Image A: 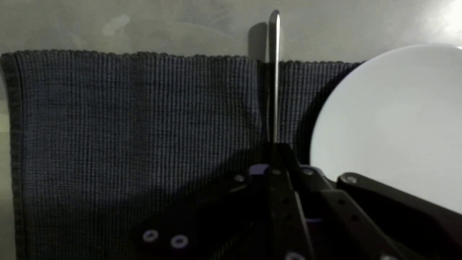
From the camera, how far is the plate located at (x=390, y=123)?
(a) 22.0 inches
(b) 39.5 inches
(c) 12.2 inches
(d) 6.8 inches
d
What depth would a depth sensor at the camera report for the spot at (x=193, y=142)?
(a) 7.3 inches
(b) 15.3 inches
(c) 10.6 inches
a
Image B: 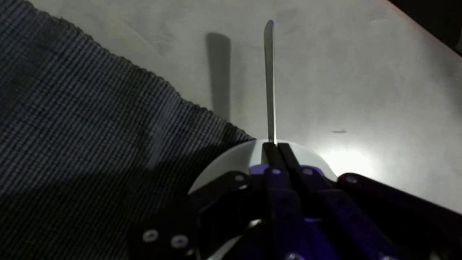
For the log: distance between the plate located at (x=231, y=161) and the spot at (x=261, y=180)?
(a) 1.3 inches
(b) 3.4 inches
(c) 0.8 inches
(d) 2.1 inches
d
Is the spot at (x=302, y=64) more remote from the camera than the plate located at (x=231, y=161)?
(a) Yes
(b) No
a
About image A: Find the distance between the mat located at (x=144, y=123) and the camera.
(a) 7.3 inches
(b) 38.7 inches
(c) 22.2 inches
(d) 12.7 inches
a
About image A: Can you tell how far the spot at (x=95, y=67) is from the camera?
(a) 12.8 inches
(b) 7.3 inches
b
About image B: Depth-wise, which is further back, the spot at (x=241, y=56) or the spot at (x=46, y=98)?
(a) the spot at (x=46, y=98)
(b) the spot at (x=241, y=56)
b
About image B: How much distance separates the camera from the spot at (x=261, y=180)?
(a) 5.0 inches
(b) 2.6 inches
a
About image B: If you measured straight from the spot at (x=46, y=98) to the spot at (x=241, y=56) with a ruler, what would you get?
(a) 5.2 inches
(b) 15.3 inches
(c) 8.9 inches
a
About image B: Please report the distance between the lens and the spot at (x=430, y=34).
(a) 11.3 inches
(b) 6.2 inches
a
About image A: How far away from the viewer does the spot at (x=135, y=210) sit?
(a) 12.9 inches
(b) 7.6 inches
b
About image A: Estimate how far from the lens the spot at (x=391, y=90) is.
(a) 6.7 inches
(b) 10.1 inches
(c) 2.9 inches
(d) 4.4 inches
a
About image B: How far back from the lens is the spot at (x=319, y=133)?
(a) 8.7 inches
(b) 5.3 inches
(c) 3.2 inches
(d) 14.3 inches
a
